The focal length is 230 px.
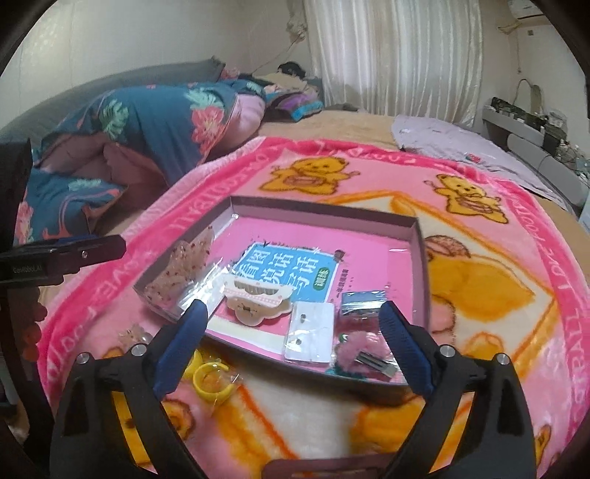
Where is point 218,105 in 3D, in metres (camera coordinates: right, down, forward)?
(-0.208, -0.384, 0.529)

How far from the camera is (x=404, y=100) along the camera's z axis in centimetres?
193.1

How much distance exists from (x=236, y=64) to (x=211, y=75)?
71.3 cm

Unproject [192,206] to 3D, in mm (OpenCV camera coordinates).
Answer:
(-208, -74, 434)

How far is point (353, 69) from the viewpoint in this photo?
1.931m

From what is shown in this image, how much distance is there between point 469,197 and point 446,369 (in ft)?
1.628

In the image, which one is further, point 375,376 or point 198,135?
point 198,135

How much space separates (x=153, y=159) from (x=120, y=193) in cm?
11.9

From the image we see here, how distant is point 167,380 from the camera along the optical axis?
6.4 centimetres

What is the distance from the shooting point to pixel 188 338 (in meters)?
0.089

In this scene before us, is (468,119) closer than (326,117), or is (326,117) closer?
(326,117)

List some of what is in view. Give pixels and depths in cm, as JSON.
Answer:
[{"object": "blue book cover", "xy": [288, 268], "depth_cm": 27.0}]

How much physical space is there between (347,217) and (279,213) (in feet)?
0.351

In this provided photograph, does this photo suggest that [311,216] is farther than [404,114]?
No

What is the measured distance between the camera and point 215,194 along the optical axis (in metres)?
0.461

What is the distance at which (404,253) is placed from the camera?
0.904 ft

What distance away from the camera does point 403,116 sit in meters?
1.232

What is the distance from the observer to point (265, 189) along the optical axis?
45.5 cm
